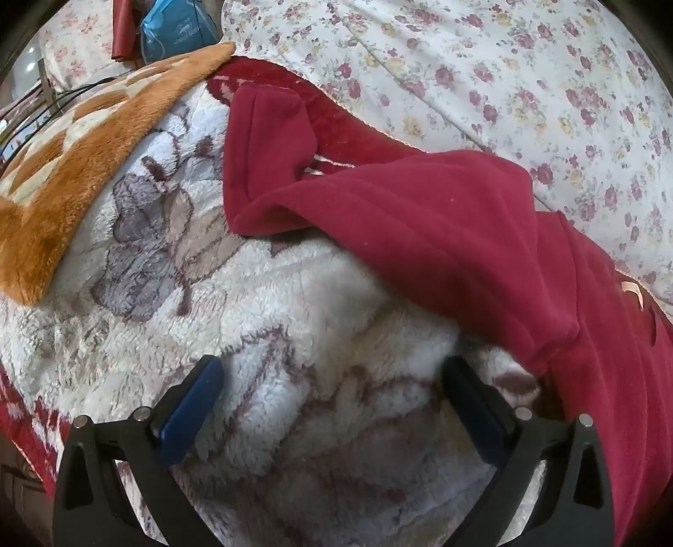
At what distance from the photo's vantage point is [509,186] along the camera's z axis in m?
0.113

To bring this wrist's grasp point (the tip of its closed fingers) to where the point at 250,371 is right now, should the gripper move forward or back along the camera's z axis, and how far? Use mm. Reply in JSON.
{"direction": "back", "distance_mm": 25}

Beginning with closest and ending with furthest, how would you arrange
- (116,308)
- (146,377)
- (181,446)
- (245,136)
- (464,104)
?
(181,446), (146,377), (116,308), (245,136), (464,104)

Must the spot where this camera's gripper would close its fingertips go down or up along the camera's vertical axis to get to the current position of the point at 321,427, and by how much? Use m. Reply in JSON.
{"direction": "down", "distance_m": 0.018}

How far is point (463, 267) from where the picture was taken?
0.285ft

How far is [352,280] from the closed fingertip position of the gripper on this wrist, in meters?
0.039

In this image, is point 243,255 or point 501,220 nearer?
point 501,220

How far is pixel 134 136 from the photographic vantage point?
131 mm

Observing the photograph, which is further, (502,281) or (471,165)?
(471,165)

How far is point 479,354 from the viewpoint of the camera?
107 millimetres

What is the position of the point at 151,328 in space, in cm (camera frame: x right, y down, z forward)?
(-10.5, 2.6, 12.1)

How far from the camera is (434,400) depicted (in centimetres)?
9.0

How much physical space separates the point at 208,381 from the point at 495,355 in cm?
13.0

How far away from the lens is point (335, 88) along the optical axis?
0.276 m

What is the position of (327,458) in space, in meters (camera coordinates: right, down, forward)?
(-0.002, 0.061, 0.075)

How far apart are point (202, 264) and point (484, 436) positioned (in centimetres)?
17.2

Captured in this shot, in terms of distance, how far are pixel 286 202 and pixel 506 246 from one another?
0.096m

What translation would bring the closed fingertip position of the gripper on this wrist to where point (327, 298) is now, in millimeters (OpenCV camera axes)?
(-3, -27, 2)

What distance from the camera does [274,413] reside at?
9.2cm

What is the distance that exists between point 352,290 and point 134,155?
18.9 centimetres

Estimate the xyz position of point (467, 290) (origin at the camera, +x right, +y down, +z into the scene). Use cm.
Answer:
(5.0, 0.3, 8.8)

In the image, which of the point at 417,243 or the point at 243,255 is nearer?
the point at 417,243

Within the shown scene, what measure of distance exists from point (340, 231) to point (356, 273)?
51mm

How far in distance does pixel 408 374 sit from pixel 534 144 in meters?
0.304

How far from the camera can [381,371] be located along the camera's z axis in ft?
0.306

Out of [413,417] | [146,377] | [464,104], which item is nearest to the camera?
[413,417]

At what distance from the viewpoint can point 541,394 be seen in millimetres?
89
